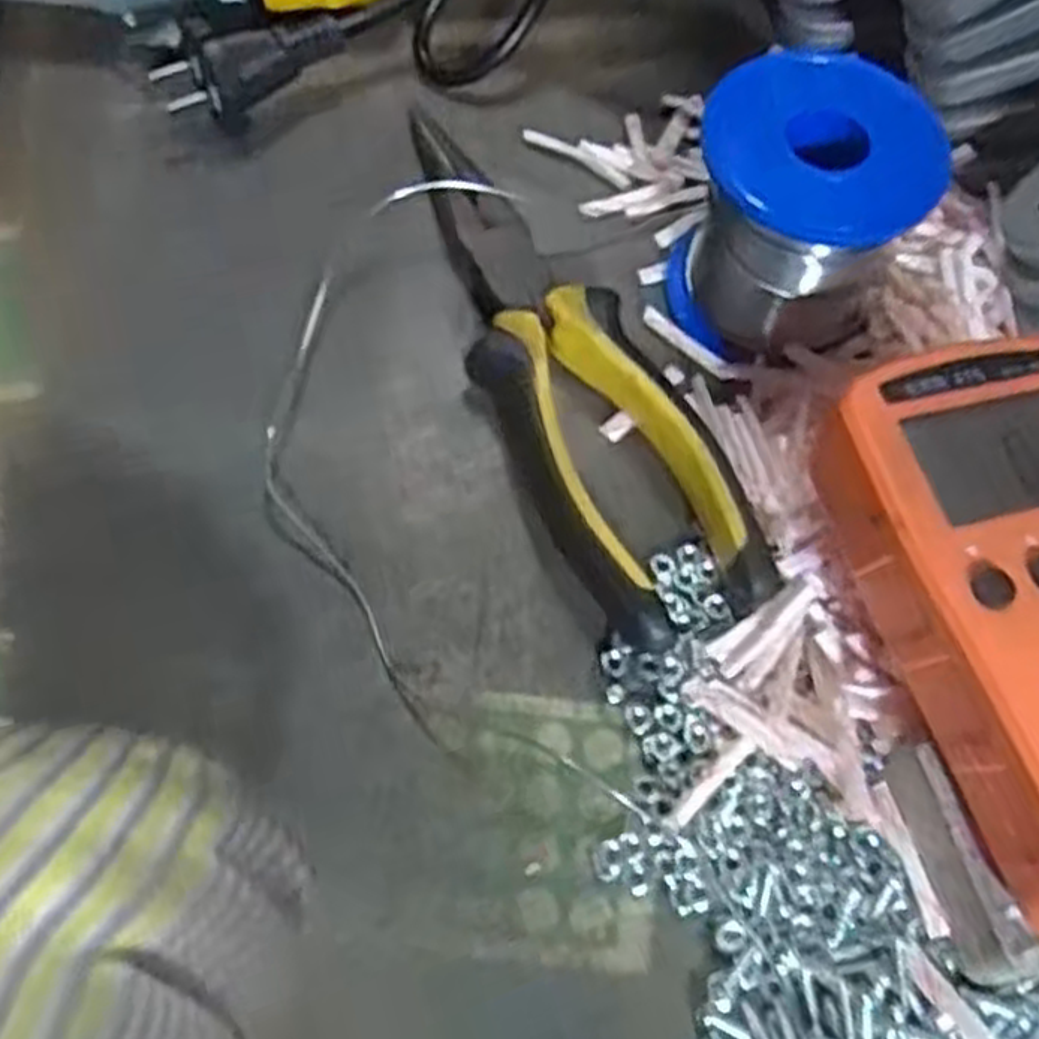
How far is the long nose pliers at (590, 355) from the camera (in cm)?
28.6
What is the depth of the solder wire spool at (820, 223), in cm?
29.0
